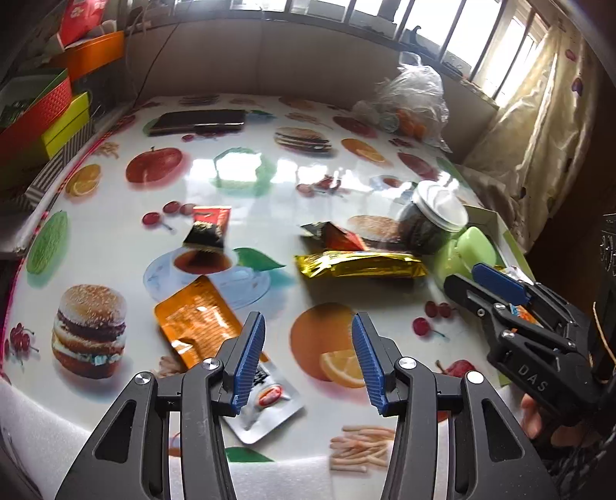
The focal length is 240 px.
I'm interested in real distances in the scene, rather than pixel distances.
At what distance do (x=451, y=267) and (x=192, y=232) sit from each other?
24.7 cm

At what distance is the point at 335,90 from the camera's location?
1.572ft

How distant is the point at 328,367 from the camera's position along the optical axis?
0.539 ft

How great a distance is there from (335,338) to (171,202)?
21.1 centimetres

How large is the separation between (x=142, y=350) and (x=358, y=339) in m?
0.15

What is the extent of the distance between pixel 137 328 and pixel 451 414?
0.665 feet

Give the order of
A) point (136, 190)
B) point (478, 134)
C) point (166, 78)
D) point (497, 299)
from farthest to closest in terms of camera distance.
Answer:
1. point (478, 134)
2. point (166, 78)
3. point (136, 190)
4. point (497, 299)

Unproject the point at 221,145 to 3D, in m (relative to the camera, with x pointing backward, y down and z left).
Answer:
(-0.292, -0.159, 0.119)

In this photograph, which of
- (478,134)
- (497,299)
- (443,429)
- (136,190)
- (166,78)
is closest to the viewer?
(497,299)

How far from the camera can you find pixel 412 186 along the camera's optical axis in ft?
1.10

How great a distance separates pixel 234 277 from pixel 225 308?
0.102 ft

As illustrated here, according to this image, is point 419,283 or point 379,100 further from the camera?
point 379,100

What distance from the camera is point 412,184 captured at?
341 millimetres

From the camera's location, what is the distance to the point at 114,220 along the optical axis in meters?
0.19

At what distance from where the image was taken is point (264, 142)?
1.036 feet

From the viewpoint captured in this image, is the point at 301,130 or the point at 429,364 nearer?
the point at 429,364

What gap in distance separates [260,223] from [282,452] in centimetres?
20.0

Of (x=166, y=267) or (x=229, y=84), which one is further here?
(x=229, y=84)

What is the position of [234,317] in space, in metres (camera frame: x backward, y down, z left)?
(-0.164, 0.043, 0.052)

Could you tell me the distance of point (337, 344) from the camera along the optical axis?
6.91 inches

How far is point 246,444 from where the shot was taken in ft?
0.40

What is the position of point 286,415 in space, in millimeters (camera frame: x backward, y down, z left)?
(-137, 108, 14)

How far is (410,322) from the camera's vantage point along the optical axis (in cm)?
20.0
